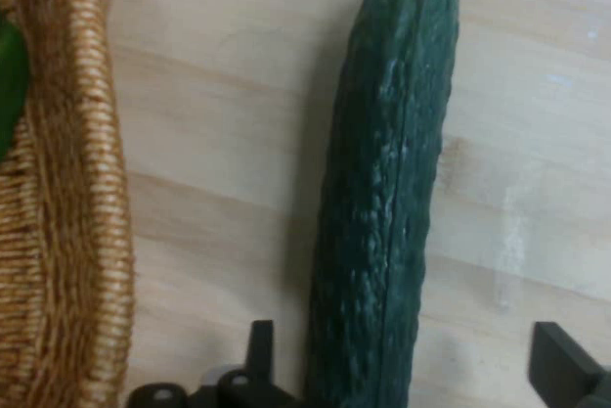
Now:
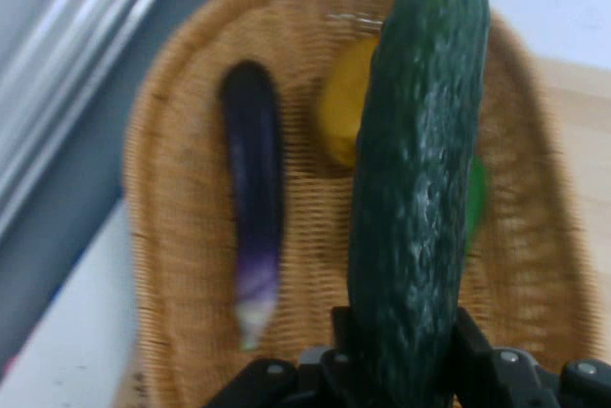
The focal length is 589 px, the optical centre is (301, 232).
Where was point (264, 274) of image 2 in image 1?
out of view
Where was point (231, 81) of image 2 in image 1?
out of view
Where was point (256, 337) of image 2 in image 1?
out of view
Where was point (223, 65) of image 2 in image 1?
out of view
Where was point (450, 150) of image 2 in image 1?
out of view
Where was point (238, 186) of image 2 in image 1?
out of view
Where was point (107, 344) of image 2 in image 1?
out of view
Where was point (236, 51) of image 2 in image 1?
out of view
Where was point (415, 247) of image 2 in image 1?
out of view
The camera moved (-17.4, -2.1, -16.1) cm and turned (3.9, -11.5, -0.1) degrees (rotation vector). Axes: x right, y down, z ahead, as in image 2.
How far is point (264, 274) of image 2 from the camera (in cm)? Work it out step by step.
In image 1: out of view, so can't triangulate
Depth ~ 39.5 cm
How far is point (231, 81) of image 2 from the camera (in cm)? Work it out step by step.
In image 1: out of view, so can't triangulate
Depth ~ 40.9 cm
